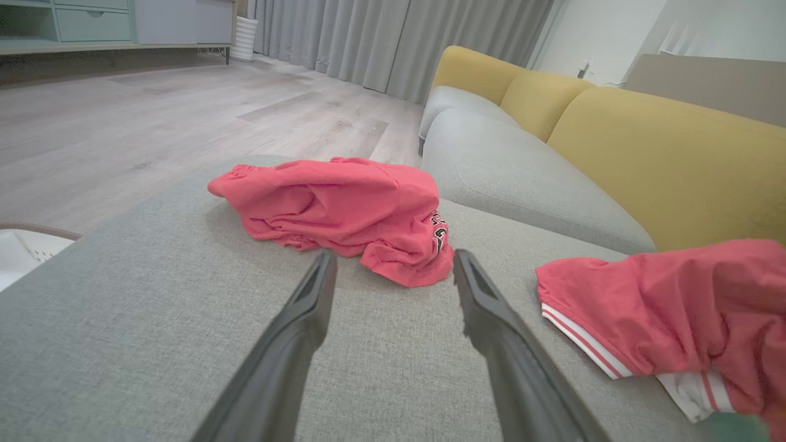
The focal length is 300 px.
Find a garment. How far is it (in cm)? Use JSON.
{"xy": [347, 204], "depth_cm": 25.8}
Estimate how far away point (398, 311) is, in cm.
24.4
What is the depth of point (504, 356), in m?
0.068
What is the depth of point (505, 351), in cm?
6.8
